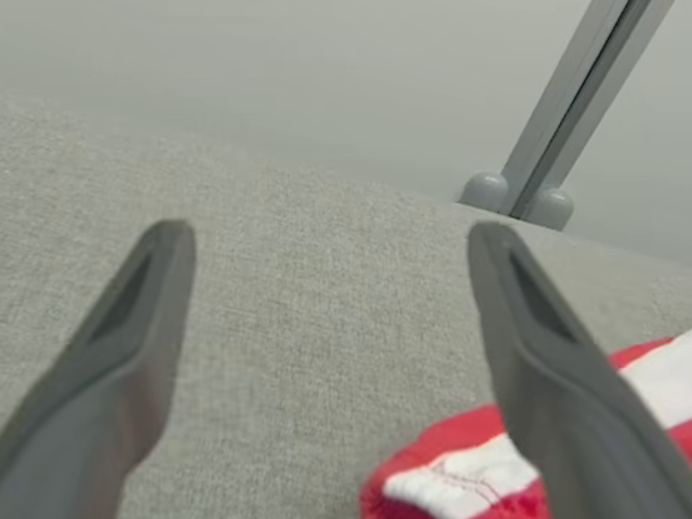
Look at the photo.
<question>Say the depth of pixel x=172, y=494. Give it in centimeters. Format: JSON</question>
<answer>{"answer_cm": 20.3}</answer>
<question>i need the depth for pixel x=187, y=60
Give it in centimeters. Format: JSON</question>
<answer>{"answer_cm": 63.2}</answer>
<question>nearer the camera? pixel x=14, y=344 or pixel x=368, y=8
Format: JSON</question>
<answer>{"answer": "pixel x=14, y=344"}</answer>
